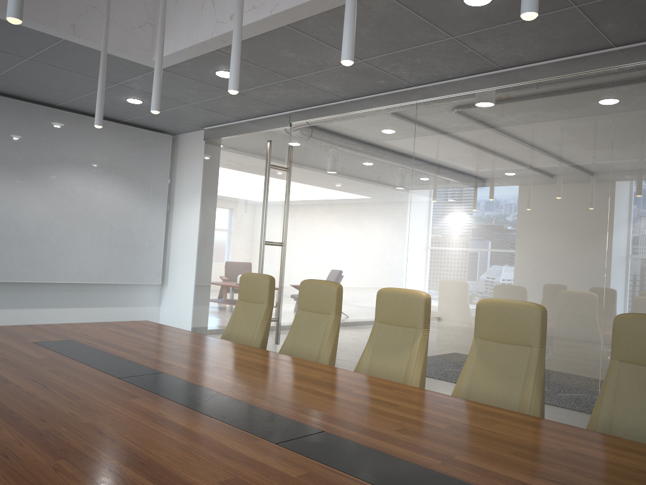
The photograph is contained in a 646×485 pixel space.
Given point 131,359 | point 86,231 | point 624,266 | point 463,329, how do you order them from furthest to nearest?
point 86,231, point 463,329, point 624,266, point 131,359

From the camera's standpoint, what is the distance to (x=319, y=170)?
704 centimetres

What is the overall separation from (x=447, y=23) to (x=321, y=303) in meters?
2.43

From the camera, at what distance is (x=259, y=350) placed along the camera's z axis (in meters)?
4.00

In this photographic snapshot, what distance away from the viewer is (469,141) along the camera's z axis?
5618mm

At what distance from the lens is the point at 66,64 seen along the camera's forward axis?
6.10m

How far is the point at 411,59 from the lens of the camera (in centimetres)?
526

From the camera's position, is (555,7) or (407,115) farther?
(407,115)

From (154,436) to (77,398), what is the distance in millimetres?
622

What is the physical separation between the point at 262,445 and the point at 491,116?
4.39m

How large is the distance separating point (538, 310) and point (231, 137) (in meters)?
6.06

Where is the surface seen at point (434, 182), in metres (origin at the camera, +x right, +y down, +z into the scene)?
(1.17, -0.63, 5.86)

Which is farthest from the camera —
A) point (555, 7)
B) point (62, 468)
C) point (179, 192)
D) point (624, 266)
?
point (179, 192)

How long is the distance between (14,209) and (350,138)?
4685 mm

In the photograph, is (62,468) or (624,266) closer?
(62,468)

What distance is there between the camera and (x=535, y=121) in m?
5.15

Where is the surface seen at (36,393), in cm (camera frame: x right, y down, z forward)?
(-127, 67, 248)

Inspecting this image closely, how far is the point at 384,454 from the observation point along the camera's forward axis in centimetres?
200

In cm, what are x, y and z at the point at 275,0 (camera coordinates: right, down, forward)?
(-38, -192, 446)

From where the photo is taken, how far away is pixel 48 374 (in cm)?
286

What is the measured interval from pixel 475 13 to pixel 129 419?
3697 mm

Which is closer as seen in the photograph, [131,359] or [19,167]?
[131,359]

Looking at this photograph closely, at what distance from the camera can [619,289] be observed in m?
4.57
